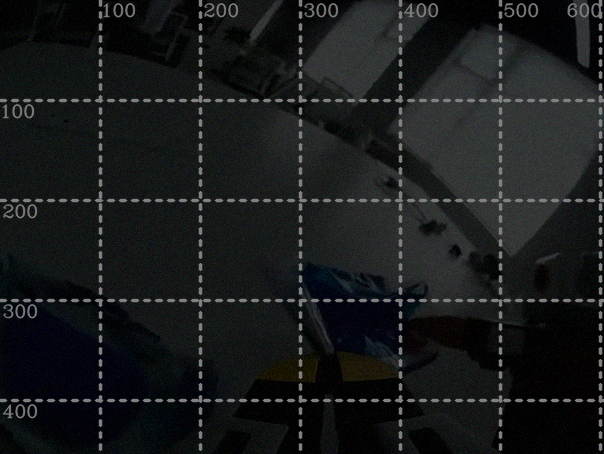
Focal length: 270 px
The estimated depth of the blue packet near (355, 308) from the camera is 6 inches.
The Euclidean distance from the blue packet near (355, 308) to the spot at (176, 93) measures 25 inches.
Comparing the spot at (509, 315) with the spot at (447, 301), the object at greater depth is the spot at (509, 315).
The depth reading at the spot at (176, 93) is 21 inches.
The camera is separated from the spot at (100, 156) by 10 inches.
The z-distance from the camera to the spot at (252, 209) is 14 inches.
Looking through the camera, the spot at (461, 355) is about 15 inches away.
